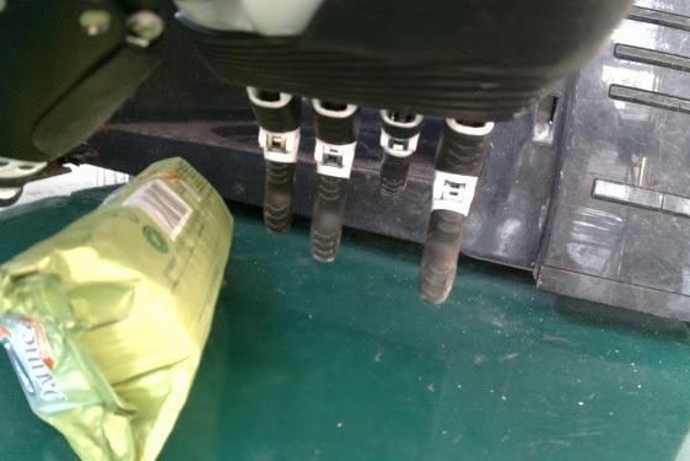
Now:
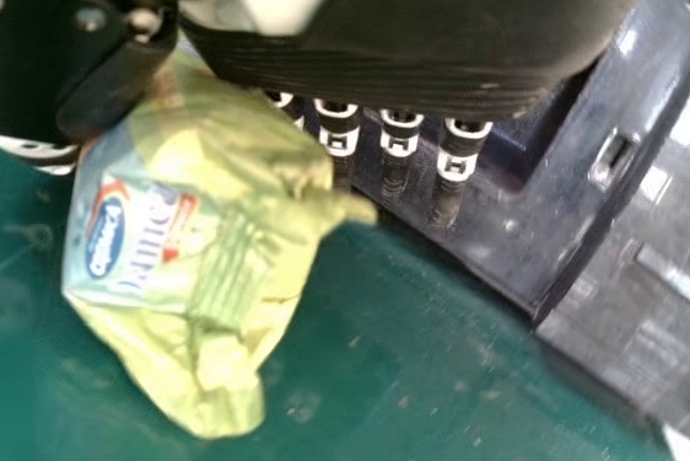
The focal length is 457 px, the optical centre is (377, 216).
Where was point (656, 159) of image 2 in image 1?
[576, 103]
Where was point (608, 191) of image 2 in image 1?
[553, 146]
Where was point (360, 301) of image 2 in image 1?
[377, 322]
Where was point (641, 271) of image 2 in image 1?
[602, 202]
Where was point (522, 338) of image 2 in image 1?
[533, 297]
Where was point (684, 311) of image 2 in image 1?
[656, 220]
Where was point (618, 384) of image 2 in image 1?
[628, 304]
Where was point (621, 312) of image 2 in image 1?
[602, 243]
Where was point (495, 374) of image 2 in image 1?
[512, 337]
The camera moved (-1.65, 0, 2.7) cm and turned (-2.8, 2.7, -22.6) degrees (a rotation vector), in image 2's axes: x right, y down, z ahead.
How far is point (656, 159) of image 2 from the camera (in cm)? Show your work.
In image 1: (576, 103)
Lens distortion: too large to triangulate
Depth ≈ 15.0 cm
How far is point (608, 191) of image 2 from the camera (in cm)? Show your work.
In image 1: (553, 146)
Lens distortion: too large to triangulate
Depth ≈ 18.1 cm
